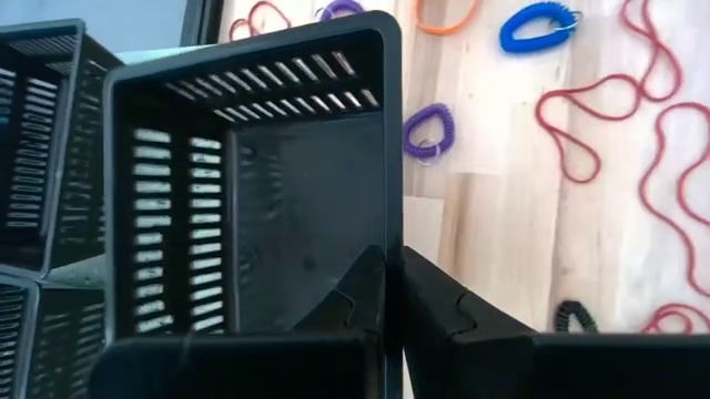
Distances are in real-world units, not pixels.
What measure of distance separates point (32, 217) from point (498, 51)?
0.411 metres

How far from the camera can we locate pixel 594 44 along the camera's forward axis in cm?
29.5

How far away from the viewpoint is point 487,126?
32.0 cm

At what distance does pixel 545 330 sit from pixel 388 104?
275 mm

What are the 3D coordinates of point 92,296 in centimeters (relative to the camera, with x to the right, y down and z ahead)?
(-18.2, 6.4, 24.4)

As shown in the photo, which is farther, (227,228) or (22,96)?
(22,96)

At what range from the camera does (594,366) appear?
3.5 cm

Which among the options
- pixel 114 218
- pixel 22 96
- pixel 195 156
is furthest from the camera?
pixel 22 96

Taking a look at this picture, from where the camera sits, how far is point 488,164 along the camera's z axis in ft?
1.041

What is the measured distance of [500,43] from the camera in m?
0.317

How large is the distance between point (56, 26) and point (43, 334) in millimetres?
189

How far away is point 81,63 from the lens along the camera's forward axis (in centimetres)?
21.3

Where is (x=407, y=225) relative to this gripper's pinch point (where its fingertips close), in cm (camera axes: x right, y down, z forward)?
(3.7, 0.2, 22.9)

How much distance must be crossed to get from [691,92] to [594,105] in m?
0.063

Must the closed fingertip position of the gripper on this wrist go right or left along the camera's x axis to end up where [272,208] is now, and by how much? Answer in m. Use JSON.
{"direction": "left", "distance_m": 0.049}

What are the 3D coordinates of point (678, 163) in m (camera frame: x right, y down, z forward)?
(0.242, -0.030, 0.269)

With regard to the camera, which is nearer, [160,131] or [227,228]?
[160,131]

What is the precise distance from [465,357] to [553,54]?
331 mm

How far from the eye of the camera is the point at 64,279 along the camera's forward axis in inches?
8.49

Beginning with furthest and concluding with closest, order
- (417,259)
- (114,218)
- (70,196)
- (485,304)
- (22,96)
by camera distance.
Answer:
(22,96) > (70,196) > (114,218) > (417,259) > (485,304)

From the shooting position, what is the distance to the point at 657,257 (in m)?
0.269

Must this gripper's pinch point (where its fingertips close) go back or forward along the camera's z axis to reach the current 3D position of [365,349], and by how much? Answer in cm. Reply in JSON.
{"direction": "back", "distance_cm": 7.4}

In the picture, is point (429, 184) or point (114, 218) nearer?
point (114, 218)

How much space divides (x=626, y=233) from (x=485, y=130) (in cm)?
13.7

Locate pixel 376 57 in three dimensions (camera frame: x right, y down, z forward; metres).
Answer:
(0.006, -0.045, 0.111)

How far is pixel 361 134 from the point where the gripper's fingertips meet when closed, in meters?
0.065

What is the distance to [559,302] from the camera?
28.9 cm
